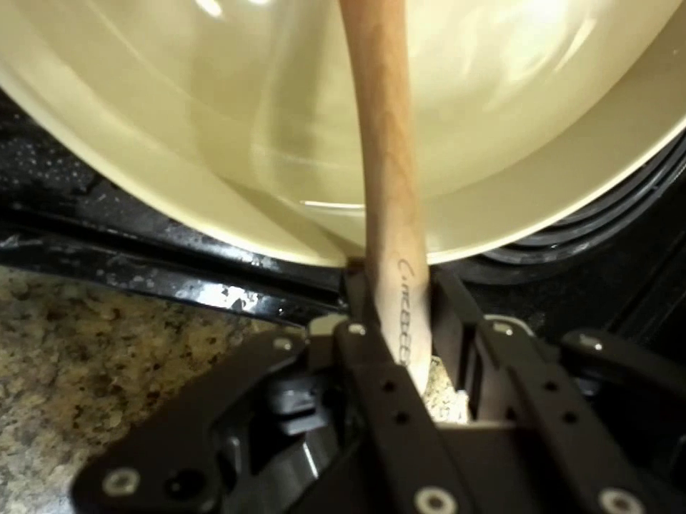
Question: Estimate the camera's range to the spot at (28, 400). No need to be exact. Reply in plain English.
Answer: Depth: 28 cm.

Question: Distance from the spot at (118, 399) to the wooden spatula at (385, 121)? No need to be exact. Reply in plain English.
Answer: 25 cm

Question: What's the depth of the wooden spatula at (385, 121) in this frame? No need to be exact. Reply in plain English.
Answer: About 15 cm.

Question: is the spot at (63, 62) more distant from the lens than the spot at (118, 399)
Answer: no

